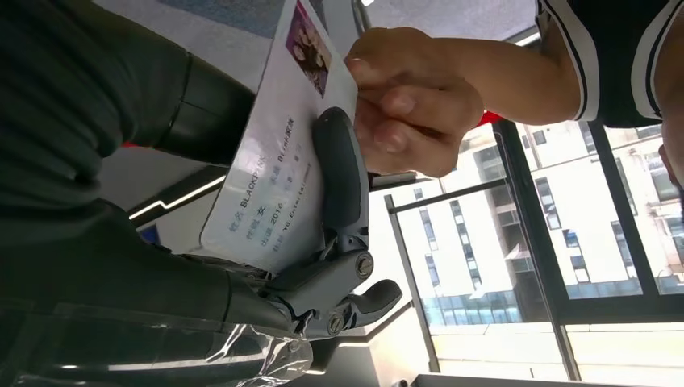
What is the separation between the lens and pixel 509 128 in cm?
280.6
